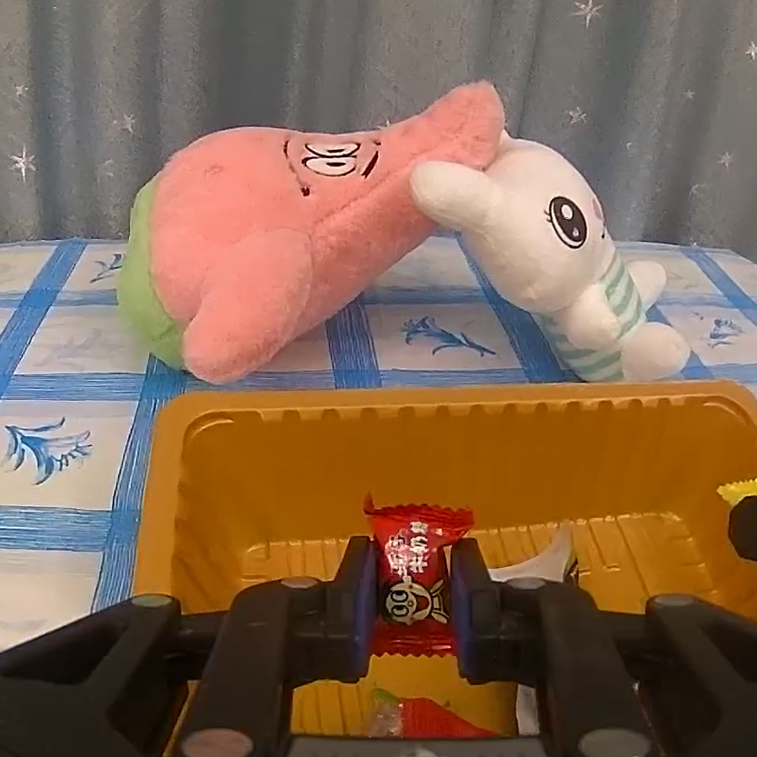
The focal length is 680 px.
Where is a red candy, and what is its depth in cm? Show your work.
Location: (412, 536)
Endpoints: (400, 653), (419, 504)
Size in the image = √((419 − 400)² + (653 − 504)²) = 150 px
Actual size ≈ 3.4 cm
Distance from the camera = focal length × actual size ÷ size in the image = 680 × 3.4 ÷ 150 = 15.4 cm
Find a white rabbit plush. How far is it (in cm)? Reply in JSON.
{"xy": [532, 224], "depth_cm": 33.4}
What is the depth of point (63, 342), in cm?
39.6
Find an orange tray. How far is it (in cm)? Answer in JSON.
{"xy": [260, 483], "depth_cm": 27.0}
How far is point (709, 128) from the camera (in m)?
0.629
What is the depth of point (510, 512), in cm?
30.4
